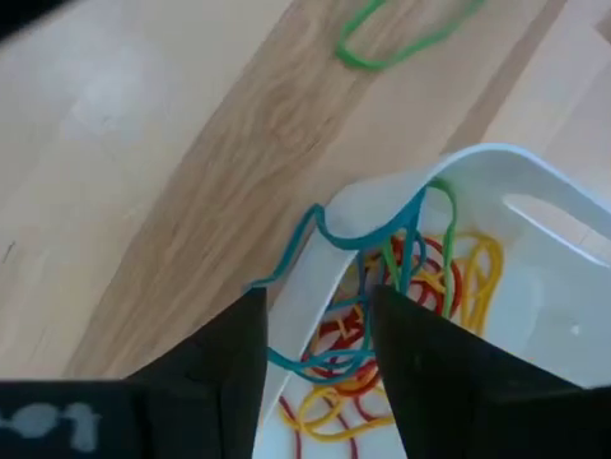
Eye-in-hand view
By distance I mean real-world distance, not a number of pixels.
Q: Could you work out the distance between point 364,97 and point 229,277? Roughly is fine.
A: About 0.10 m.
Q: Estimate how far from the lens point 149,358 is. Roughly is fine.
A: Its depth is about 0.17 m.
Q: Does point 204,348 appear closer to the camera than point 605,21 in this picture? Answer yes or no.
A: yes
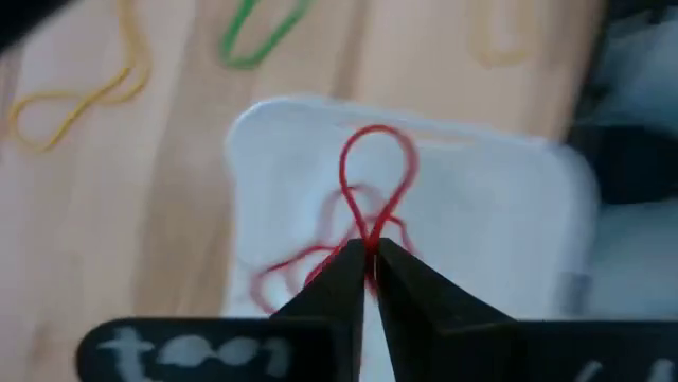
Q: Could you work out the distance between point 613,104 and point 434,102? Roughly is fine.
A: About 0.11 m.
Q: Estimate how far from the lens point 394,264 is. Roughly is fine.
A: Its depth is about 0.08 m.
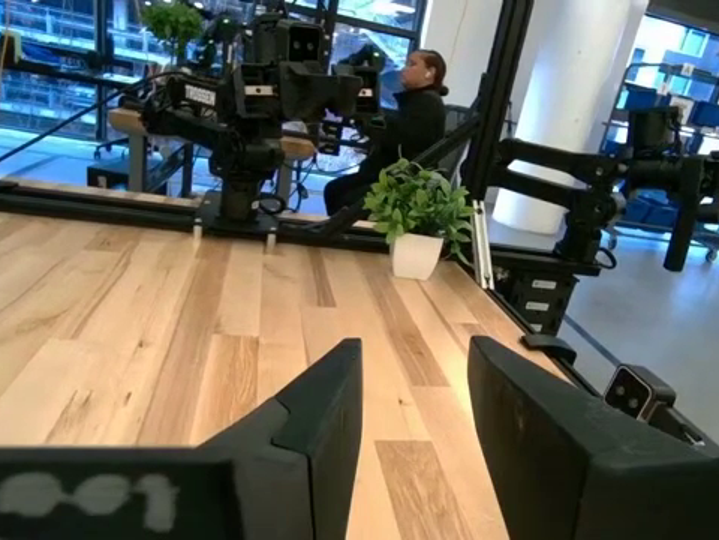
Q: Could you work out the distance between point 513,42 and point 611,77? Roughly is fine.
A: About 3.56 m.
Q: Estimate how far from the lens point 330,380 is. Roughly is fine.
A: Its depth is about 0.08 m.
